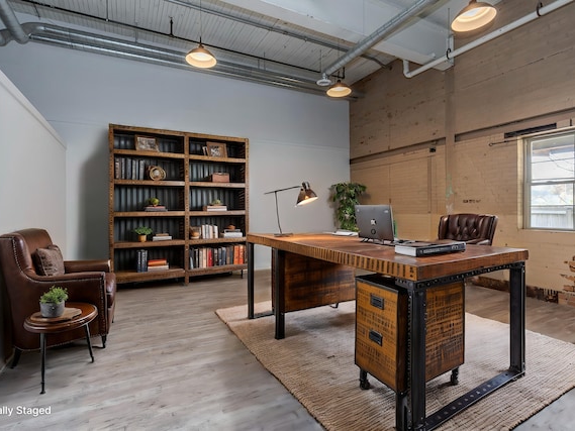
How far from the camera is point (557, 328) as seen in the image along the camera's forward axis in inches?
115

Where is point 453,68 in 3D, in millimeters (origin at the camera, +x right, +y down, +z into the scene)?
(2502, -2230, 4758)

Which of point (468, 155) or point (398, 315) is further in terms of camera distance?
point (468, 155)

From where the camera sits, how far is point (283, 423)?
163 cm

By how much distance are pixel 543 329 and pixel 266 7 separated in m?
4.29

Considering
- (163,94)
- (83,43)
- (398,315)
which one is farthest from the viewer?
(163,94)

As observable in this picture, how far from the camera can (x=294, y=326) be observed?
2920 mm

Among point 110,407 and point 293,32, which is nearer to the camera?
point 110,407

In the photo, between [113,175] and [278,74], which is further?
[278,74]

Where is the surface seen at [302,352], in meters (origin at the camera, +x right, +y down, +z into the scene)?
(0.11, 1.05, 2.39)

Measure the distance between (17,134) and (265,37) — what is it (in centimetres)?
364

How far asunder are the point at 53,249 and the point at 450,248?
317cm

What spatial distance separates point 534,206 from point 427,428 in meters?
3.75

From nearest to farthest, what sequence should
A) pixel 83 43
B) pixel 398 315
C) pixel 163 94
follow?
pixel 398 315 → pixel 83 43 → pixel 163 94

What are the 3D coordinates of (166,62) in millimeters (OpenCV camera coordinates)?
(-1832, -2316, 4666)

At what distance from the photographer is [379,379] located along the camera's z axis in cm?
168

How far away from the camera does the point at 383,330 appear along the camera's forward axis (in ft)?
5.43

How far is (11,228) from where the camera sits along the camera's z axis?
7.83ft

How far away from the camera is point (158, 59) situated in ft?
14.9

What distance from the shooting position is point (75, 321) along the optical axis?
1985 mm

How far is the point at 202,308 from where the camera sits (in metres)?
3.50

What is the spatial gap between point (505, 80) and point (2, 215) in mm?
5562

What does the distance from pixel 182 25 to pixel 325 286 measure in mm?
4147
